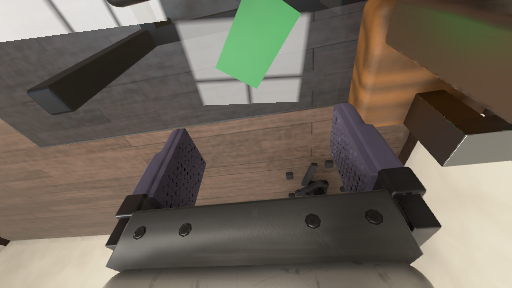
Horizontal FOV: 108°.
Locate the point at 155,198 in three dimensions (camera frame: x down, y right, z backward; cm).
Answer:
(2.6, -4.8, -9.0)

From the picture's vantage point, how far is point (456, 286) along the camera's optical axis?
120.6cm

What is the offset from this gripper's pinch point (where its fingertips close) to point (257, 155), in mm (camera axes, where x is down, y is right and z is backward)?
(106, 10, -1528)

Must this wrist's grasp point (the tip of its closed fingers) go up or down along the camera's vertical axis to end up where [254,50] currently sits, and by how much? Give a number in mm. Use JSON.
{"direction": "up", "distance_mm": 144}

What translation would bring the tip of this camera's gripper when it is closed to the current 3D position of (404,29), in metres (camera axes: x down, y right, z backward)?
(-0.108, 0.143, -0.053)

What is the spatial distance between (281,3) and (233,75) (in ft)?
0.411

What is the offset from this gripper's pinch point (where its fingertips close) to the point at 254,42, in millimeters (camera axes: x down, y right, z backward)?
(-153, -5, -158)

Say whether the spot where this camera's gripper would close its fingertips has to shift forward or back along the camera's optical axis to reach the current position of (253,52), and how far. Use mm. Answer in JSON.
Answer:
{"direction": "forward", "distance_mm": 168}

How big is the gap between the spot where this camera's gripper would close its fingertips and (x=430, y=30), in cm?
16.8

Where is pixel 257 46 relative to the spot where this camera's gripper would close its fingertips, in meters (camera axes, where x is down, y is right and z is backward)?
(-0.148, -0.001, -0.162)

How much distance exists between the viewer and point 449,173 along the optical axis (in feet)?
3.783

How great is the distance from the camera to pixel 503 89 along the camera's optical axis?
0.361 ft

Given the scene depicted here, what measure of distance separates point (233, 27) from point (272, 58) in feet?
0.243

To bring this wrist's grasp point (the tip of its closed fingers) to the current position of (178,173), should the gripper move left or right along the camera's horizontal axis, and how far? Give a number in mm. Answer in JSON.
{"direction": "left", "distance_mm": 49}

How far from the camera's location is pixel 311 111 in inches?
52.43

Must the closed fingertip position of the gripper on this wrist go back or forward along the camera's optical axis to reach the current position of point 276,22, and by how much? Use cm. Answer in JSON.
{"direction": "forward", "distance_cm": 13.9}

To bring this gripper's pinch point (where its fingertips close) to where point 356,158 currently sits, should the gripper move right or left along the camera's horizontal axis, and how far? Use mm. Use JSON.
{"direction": "right", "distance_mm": 43}

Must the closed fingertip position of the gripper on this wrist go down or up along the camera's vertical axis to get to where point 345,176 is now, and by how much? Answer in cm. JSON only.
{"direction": "down", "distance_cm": 2.2}

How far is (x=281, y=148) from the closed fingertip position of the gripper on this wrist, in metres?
1.478
